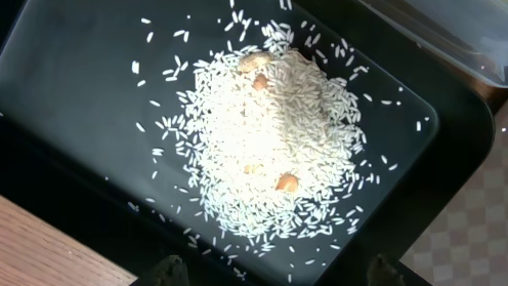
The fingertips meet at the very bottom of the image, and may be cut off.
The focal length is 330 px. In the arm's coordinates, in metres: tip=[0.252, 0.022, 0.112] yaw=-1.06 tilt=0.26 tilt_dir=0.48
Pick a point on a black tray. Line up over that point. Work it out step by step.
Black tray: at (66, 196)
Where the gripper would land: (271, 173)
Offset right in the image ≈ -0.126 m
Offset up in the image ≈ -0.014 m
Image right, in the arm's axes = (cos(yaw), sin(yaw)) = (cos(-1.06), sin(-1.06)) = (0.489, -0.872)
Image up, in the arm's axes = (-sin(yaw), cos(yaw)) = (0.872, 0.489)
Move = offset right * image right + offset up * image up = -0.126 * (0.489, -0.872) + (-0.014) * (0.872, 0.489) = (-0.074, 0.103) m
New position = tip + move = (0.252, 0.022) + (-0.074, 0.103) = (0.178, 0.125) m
Distance to move = sqrt((-0.074)^2 + 0.103^2) = 0.127 m
Lined up to begin with (within 0.02 m)? 0.127 >= 0.02, so no
